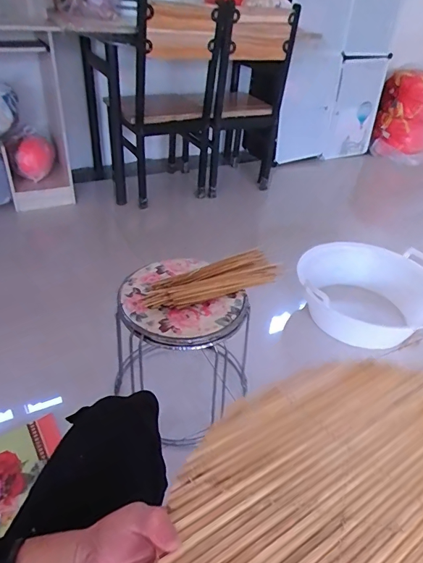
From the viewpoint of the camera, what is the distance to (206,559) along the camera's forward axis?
31.8cm

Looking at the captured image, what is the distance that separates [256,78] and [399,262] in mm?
1695

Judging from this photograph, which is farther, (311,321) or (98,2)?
(98,2)

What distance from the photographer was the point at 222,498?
368 millimetres

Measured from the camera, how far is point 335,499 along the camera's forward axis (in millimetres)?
370

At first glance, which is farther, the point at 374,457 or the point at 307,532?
the point at 374,457

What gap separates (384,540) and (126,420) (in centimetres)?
32.2

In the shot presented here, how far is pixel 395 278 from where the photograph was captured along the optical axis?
1.435 m

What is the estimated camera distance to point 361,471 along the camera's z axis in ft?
1.312

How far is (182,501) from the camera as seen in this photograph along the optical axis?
364mm

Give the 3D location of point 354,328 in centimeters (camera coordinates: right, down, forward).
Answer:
(46.6, 15.5, 131.8)

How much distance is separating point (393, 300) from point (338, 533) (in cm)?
124.8

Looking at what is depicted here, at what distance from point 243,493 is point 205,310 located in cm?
54.6

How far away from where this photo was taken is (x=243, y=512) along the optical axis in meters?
0.357

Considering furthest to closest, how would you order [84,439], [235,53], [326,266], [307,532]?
1. [235,53]
2. [326,266]
3. [84,439]
4. [307,532]

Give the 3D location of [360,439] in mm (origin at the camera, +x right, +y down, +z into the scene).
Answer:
(162, 172, 441)

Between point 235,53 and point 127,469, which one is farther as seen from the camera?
point 235,53

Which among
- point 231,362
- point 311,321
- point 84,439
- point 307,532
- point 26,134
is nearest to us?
point 307,532

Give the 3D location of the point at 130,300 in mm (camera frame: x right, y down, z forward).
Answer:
(-185, 44, 918)

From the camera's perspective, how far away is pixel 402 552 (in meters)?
0.329

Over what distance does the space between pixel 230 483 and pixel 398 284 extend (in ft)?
4.094

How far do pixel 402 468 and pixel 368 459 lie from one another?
0.109 feet

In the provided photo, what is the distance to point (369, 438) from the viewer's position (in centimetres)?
44.3
